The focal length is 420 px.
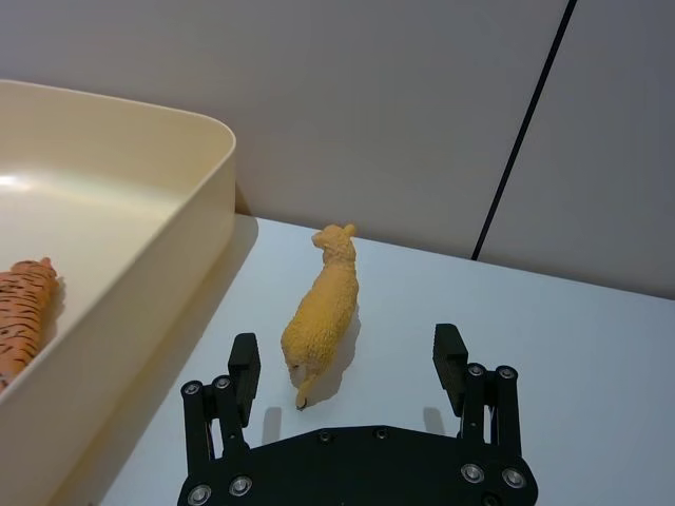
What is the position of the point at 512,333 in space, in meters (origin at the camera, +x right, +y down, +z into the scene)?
(0.122, 0.057, 0.291)

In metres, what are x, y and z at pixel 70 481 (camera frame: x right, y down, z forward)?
(-0.128, 0.109, 0.195)

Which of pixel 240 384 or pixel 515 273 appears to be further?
pixel 515 273

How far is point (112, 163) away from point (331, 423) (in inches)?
10.75

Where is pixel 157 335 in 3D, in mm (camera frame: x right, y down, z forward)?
(-102, 47, 232)

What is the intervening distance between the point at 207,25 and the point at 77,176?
176 mm

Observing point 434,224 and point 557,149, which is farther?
point 434,224

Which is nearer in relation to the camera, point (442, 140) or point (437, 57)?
point (437, 57)

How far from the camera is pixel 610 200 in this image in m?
0.305

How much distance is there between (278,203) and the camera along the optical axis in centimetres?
36.1

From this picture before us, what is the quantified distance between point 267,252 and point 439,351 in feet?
0.603

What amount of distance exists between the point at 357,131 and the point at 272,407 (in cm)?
20.0

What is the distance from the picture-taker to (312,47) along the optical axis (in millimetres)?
278

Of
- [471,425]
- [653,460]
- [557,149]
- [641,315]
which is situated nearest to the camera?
[471,425]

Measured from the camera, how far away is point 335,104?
0.982 feet

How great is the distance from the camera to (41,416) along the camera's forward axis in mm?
151

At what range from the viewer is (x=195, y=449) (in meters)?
0.129

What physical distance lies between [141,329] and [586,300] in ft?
1.038

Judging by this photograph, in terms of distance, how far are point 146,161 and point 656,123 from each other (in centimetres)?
36.9

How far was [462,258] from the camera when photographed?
14.06 inches

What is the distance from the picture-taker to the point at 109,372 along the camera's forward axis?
0.190 metres

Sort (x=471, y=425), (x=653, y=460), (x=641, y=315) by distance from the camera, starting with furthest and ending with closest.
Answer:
(x=641, y=315) → (x=653, y=460) → (x=471, y=425)

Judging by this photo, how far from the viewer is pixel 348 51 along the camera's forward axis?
276 mm
